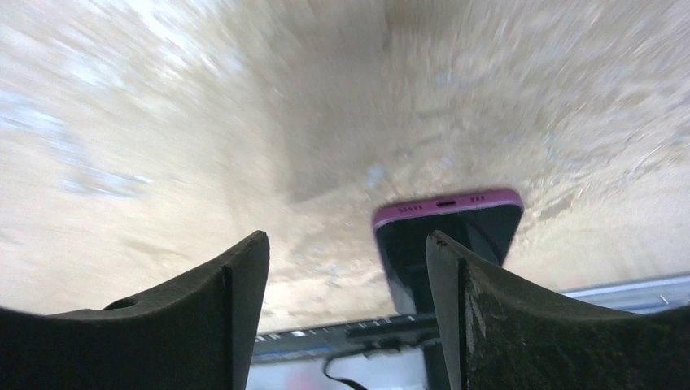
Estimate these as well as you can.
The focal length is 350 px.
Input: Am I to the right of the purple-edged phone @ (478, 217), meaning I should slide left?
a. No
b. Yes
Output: a
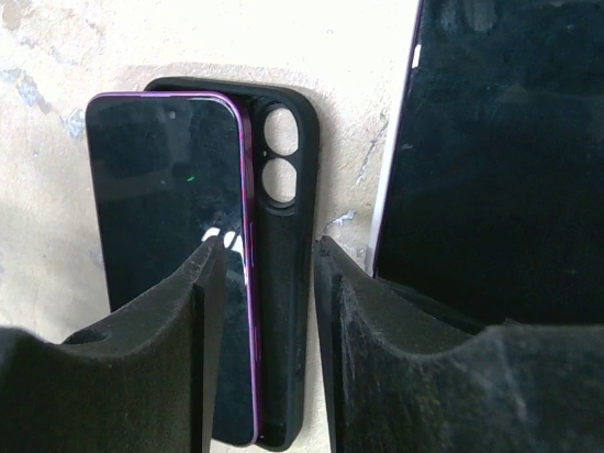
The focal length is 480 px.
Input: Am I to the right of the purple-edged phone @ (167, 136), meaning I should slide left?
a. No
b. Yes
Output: b
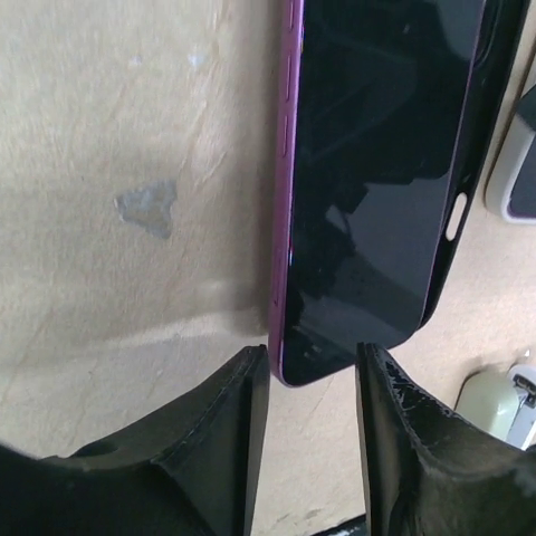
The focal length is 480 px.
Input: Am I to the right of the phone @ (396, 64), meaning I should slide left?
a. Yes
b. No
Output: b
